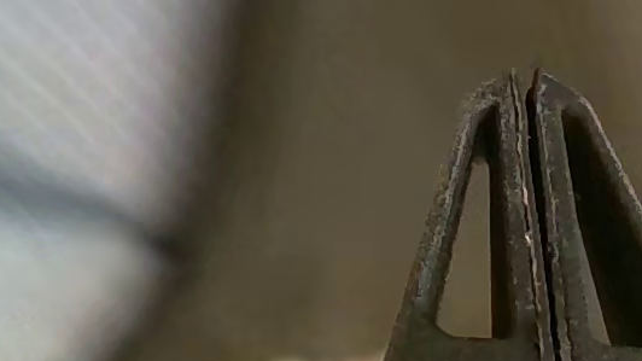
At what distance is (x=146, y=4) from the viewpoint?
226 millimetres

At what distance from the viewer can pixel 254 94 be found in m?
0.25

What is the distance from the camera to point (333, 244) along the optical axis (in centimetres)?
27.7

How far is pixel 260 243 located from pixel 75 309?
0.06 m

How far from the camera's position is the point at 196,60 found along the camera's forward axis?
0.792 feet

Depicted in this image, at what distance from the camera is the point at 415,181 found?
27.5 centimetres

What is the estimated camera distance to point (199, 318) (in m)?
0.27

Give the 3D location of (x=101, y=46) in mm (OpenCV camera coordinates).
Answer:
(-59, -37, 226)

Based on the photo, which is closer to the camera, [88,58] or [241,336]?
[88,58]

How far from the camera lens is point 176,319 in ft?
0.89

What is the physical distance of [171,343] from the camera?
27.6cm

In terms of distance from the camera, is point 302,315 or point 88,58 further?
point 302,315

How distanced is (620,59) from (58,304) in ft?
0.69

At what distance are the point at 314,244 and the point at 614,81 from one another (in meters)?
0.13

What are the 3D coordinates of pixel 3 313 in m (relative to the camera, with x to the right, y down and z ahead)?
(-0.087, 0.036, 0.240)

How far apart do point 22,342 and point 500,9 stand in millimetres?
190

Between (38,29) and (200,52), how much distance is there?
0.04m

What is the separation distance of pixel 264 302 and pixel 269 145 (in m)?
0.06

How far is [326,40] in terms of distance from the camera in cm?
24.9

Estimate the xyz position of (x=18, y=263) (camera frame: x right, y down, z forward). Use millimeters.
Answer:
(-80, 22, 232)
